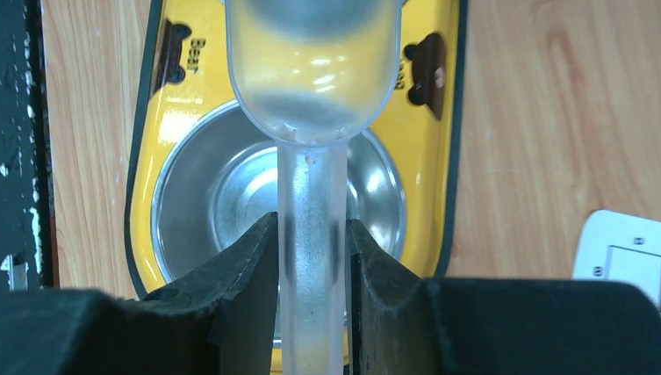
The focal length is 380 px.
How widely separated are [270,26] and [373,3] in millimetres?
32

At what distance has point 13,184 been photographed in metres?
0.249

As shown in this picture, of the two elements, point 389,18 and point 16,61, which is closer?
point 389,18

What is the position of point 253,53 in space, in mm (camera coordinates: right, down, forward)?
(-24, -41, 115)

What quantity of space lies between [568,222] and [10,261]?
1.219ft

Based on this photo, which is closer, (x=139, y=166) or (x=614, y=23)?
(x=139, y=166)

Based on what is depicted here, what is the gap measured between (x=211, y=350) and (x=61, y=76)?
27.5cm

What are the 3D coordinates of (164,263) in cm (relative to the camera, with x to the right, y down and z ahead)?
(-9.0, 4.1, 20.4)

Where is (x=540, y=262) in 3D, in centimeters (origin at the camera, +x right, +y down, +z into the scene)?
(14.0, 5.0, 25.1)

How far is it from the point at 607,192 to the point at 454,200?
4.22 inches

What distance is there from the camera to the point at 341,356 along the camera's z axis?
138mm

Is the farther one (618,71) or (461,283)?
(618,71)

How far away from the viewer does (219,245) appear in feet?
0.791

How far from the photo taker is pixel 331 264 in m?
0.130

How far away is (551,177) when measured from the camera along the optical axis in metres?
0.256

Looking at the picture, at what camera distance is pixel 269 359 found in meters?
0.116

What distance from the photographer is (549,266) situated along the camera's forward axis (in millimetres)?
251

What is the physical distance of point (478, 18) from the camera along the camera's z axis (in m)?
0.264

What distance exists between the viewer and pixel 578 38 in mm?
264

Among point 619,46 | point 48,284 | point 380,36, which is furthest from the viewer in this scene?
point 619,46

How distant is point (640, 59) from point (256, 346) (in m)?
0.319

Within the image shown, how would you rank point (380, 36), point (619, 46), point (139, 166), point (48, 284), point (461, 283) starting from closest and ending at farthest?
point (461, 283), point (380, 36), point (139, 166), point (48, 284), point (619, 46)

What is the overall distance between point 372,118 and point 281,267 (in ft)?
0.196
